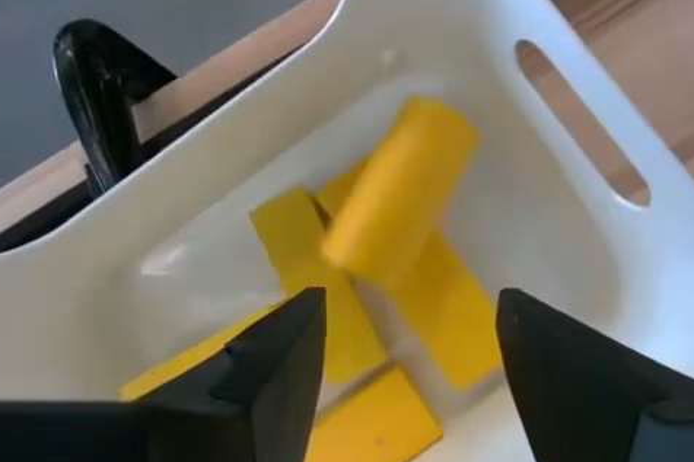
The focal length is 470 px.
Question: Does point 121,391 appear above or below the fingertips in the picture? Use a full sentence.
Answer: In the picture, point 121,391 is below the fingertips.

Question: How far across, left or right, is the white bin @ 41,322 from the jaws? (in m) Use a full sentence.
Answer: Relative to the jaws, the side-to-side position of the white bin @ 41,322 is 0.121 metres left.

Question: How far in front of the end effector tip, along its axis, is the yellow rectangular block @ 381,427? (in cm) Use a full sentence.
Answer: In the gripper's forward direction, the gap from the tips to the yellow rectangular block @ 381,427 measures 4.6 centimetres.

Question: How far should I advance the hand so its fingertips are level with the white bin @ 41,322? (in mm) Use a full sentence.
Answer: The fingertips would come level with the white bin @ 41,322 after a forward move of 38 millimetres.

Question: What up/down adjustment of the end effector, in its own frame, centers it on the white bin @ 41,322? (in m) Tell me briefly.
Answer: It's 0.026 metres down in the gripper's frame.

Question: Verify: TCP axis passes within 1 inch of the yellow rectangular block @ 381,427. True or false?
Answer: false

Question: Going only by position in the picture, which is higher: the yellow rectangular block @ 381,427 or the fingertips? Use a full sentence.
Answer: The fingertips are higher in the picture.

